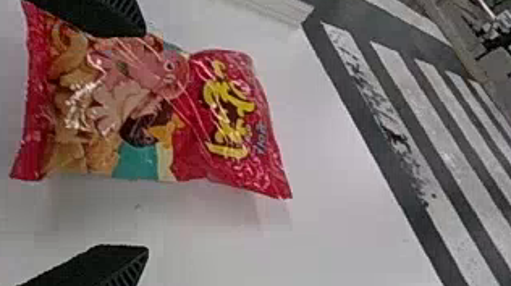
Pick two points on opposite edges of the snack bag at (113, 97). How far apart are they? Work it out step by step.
Actual size ≈ 20.3 cm
Opposite edges: (28, 91), (267, 108)
Apparent size = √((267 - 28)² + (108 - 91)²) = 240 px
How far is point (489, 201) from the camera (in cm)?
298.3
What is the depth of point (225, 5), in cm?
54.5
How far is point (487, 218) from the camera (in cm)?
275.6
